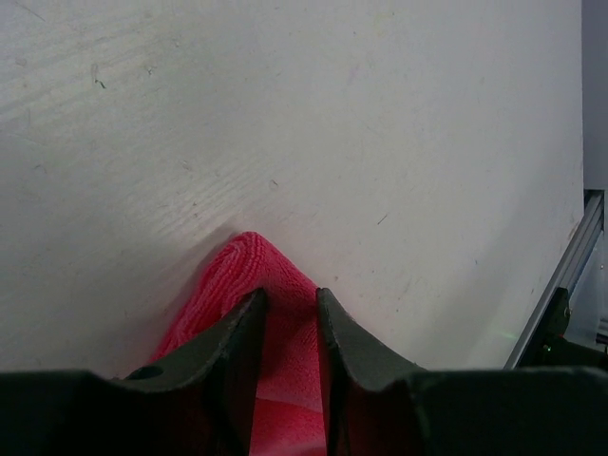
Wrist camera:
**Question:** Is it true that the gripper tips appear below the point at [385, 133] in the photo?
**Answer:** Yes.

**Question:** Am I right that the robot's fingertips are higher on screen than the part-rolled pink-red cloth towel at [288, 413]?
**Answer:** Yes.

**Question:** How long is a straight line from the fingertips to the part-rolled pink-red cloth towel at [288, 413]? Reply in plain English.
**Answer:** I'd put it at 5.5 cm.

